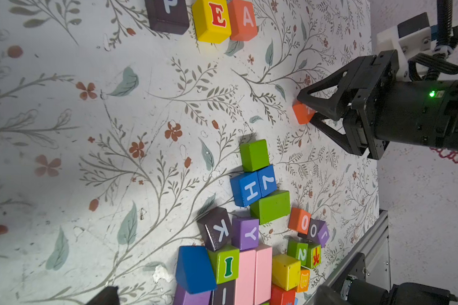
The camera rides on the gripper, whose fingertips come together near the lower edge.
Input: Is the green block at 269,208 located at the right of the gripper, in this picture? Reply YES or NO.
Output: YES
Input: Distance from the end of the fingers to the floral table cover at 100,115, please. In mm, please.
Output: 147 millimeters
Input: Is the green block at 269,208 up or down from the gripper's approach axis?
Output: down
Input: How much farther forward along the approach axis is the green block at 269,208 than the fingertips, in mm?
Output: 148 millimeters
